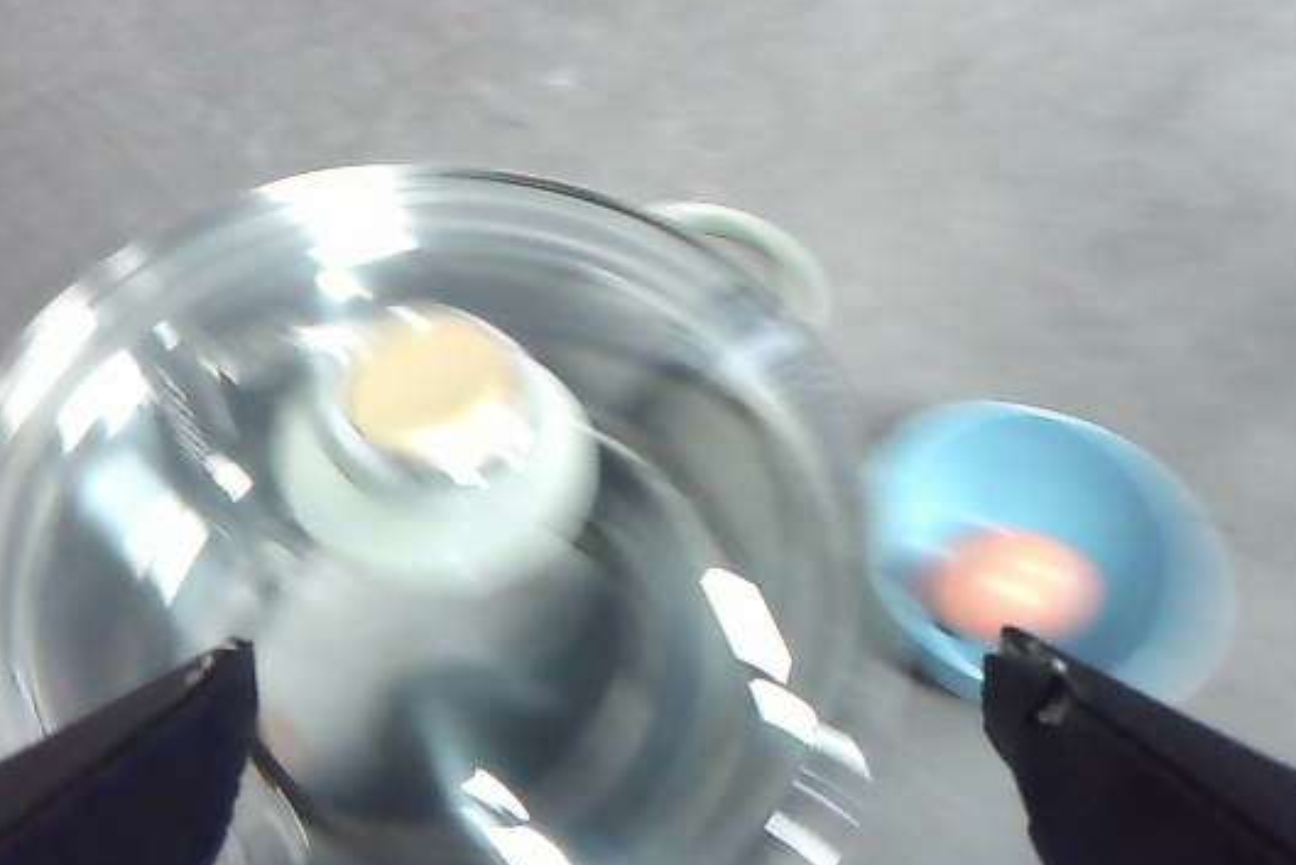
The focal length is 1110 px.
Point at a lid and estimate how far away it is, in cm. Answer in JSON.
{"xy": [456, 437], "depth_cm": 23.9}
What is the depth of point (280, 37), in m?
0.577
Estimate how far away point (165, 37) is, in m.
0.570
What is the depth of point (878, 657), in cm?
42.7
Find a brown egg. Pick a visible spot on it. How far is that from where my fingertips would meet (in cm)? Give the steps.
Where the fingertips would meet: pixel (624, 669), depth ~ 13.3 cm
Brown egg: pixel (1025, 579), depth ~ 40.0 cm
Forward = object depth - fingertip depth = 40.0 - 13.3 = 26.7 cm
Right of the fingertips ~ 14.4 cm
Down from the fingertips ~ 2.1 cm
Straight-line distance = sqrt(forward**2 + right**2 + down**2) = sqrt(26.7**2 + 14.4**2 + 2.1**2) = 30.4 cm
